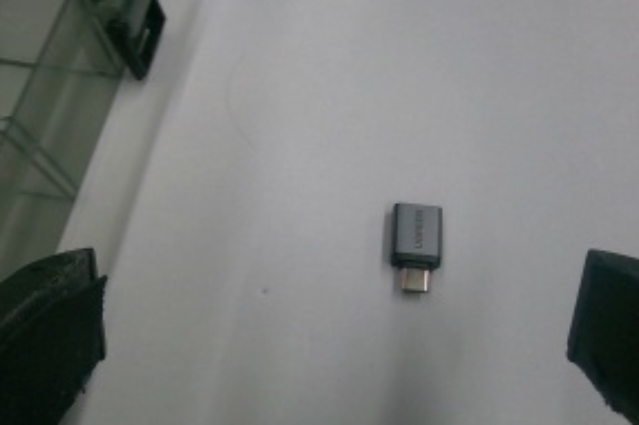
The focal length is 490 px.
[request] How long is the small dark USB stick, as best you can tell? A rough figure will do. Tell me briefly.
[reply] I'd guess 3 centimetres.
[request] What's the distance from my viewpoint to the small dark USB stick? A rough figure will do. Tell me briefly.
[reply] The depth is 15 centimetres.
